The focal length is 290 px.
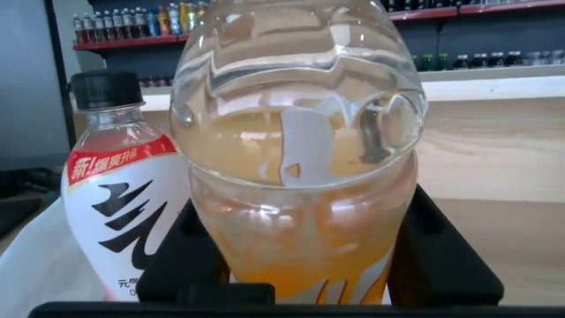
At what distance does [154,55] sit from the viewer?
1.809m

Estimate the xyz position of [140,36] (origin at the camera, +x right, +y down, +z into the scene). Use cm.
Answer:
(-81.7, -71.0, 168.9)

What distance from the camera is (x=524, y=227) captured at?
0.346 m

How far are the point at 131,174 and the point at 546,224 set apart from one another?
44.4 cm

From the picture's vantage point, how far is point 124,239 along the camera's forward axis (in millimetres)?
144

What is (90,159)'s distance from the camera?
140 millimetres

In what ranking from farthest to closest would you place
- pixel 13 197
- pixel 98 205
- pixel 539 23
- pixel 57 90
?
pixel 539 23, pixel 13 197, pixel 57 90, pixel 98 205

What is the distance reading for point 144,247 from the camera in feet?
0.490

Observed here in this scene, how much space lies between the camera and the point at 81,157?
14.2 cm

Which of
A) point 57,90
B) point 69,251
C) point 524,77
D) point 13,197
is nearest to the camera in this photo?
point 69,251

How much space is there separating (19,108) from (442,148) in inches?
21.42

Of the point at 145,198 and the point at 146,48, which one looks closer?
the point at 145,198

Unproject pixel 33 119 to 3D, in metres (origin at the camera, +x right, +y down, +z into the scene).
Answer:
(-0.305, -0.048, 0.357)

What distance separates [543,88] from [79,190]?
365mm

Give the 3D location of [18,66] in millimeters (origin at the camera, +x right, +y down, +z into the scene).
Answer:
(-316, -111, 351)

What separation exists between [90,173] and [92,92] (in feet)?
0.130

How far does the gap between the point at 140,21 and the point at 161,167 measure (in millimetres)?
1868

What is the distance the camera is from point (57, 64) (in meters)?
0.366

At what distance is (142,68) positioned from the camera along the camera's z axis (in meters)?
1.864

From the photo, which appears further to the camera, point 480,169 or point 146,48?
point 146,48

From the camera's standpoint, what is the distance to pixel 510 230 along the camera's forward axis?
341mm

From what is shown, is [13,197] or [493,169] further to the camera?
[13,197]

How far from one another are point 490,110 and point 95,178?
428 mm
